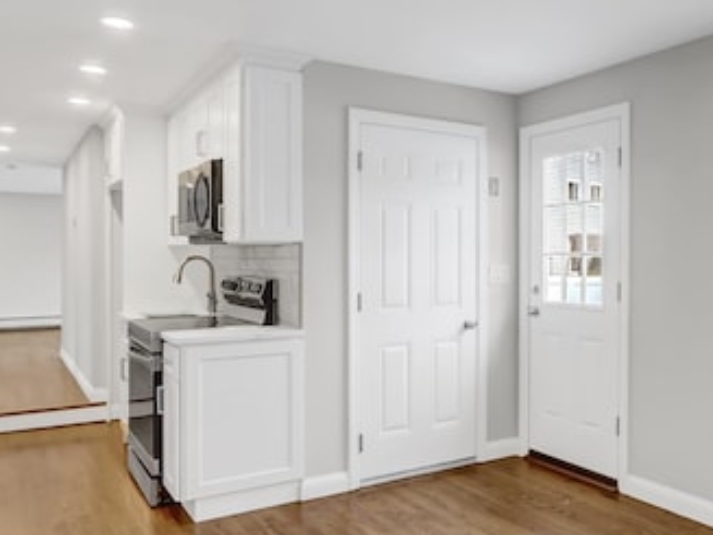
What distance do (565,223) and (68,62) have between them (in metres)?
3.03

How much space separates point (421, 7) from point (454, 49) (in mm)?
635

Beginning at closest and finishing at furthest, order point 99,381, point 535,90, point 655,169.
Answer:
point 655,169 < point 535,90 < point 99,381

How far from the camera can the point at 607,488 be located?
3.90m

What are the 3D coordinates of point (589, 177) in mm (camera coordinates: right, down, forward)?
(1413, -542, 4101)

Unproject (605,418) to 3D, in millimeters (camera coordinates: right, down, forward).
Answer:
(1448, 878, 3949)

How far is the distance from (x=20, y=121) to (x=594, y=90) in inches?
184

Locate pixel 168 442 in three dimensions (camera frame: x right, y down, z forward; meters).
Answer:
(-0.94, 0.90, 3.92)

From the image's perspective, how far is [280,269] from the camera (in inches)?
172

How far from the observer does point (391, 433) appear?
4.26 metres

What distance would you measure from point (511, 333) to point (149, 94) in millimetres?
2948

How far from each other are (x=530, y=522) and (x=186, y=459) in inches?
68.8

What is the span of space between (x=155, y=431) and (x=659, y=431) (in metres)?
2.69

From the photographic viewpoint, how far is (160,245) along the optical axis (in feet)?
18.6

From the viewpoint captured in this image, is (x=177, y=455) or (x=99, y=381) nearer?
(x=177, y=455)

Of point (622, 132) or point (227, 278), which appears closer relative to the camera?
point (622, 132)

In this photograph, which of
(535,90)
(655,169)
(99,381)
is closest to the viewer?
(655,169)

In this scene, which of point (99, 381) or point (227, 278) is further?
point (99, 381)

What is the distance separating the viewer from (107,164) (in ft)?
20.5

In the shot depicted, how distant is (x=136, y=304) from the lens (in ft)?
18.3

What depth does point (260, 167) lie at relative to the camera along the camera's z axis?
3954 mm

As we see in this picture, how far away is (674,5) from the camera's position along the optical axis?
2.90 m

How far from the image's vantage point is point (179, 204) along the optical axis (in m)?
5.01
